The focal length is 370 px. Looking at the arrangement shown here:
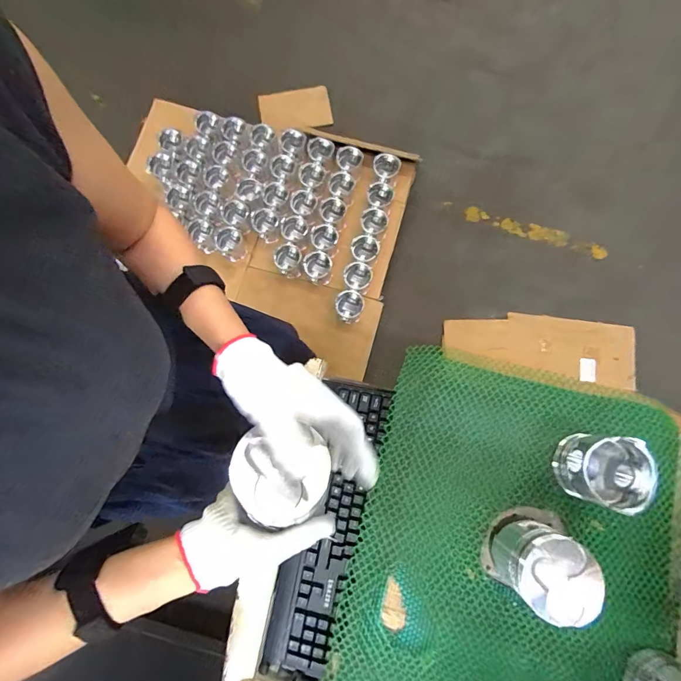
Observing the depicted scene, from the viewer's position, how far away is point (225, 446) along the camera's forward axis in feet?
1.791

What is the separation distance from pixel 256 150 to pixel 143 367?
127.8cm

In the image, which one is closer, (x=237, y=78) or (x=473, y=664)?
(x=473, y=664)

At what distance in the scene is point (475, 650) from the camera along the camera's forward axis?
1.646ft

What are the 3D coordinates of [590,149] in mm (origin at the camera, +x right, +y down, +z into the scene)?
(1161, -886, 1738)

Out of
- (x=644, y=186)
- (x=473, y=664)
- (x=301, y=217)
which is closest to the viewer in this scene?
(x=473, y=664)

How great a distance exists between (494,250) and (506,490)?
1.171 meters

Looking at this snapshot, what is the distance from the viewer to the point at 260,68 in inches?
61.12

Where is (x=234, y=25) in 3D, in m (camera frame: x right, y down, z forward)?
(-0.423, -1.253, 1.488)

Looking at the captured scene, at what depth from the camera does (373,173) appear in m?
1.309

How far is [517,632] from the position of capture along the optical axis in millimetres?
500

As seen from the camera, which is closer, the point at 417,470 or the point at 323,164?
the point at 417,470

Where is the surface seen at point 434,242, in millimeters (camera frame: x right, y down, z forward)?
(378, -394, 1503)

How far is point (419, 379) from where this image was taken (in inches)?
22.76

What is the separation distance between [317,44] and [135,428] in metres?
1.764

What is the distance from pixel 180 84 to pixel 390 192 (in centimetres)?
102.5

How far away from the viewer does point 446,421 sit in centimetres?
55.7

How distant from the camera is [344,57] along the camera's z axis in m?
1.513

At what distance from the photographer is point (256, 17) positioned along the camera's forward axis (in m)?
1.479

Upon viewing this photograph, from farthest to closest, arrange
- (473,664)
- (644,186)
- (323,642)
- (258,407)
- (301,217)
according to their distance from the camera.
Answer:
(644,186) > (301,217) > (323,642) > (473,664) > (258,407)

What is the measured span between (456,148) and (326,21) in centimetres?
71.8

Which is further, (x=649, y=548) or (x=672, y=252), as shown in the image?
(x=672, y=252)

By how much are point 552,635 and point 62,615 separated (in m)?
0.573
